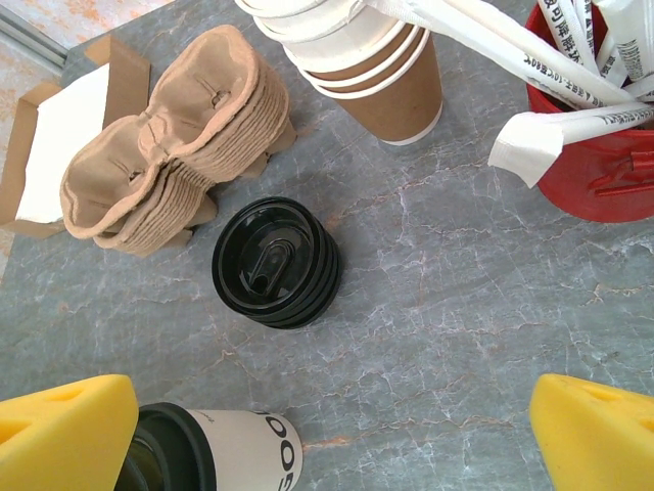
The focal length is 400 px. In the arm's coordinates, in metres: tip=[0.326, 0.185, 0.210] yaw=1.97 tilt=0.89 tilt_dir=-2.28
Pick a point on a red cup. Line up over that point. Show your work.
Red cup: pixel (598, 164)
Spot straight below the gripper: (478, 380)
Error right in the image ≈ 0.076 m
Error up in the image ≈ 0.091 m
Image right, in the arm's axes = (cos(yaw), sin(yaw)) = (cos(1.97), sin(1.97)) = (-0.389, 0.921)
Image up, in the arm's axes = (-sin(yaw), cos(yaw)) = (-0.921, -0.389)
Move = error right · image right + error up · image up = 0.076 · (-0.389, 0.921) + 0.091 · (-0.921, -0.389) = (-0.113, 0.035) m
Goal = tip + move = (0.326, 0.185) + (-0.113, 0.035) = (0.213, 0.220) m
Length of the move = √((-0.113)² + 0.035²) = 0.118 m
Lined up to begin with (within 0.02 m)? 0.118 ≥ 0.02, so no
